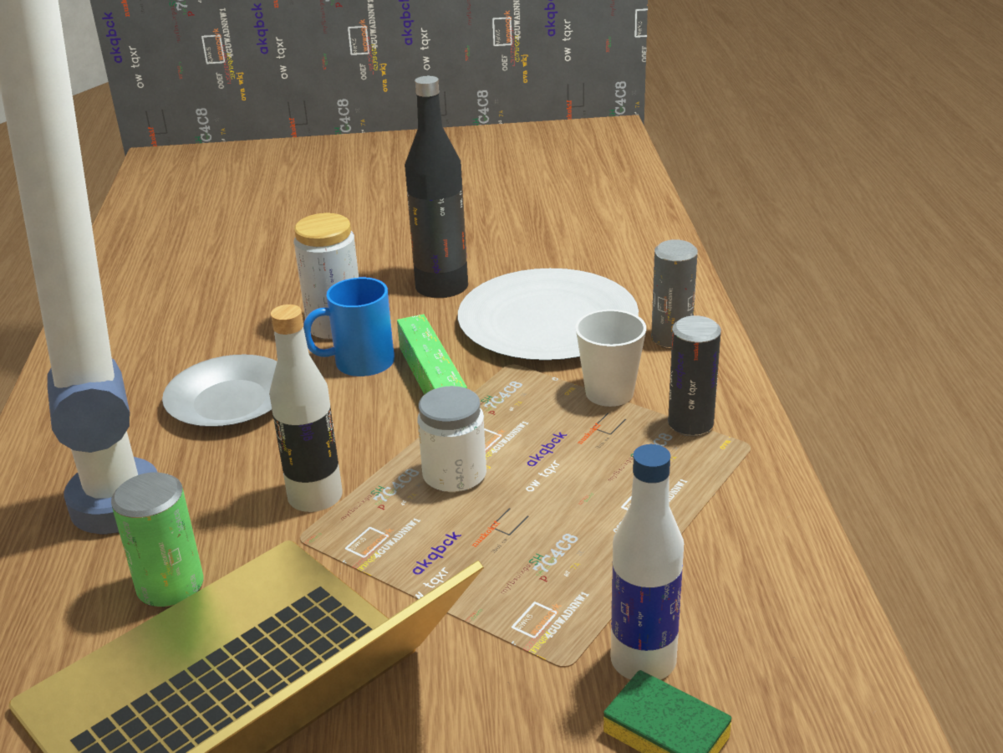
**Is the gap between the camera and the bottle located at <647, 572> smaller than 1 foot? Reply YES or NO.**
NO

**When you look at this photo, can you tell me which of the two, the spot at <627, 733> or the spot at <405, 484>, is positioned farther away from the camera that took it?**
spot at <405, 484>

**What depth would a depth sensor at the camera report for the can located at <672, 288>, in feet? Round it. Just the number.**
5

**Camera-to-spot at <162, 552> range, in feet? Round it. Just the number.**
4

**Which one is farther, camera-wise: the spot at <101, 314> or the spot at <270, 442>?**
spot at <270, 442>

**Could you estimate how far the box located at <426, 355> is from the camera, in feet? Round it. Just the number.**
5

**Guess how far the spot at <169, 397> is from the lens. (in feet) Round it. Just the number.**
5

**The spot at <219, 285> is how far from the camera, in feet? Round it. Just the number.**
6

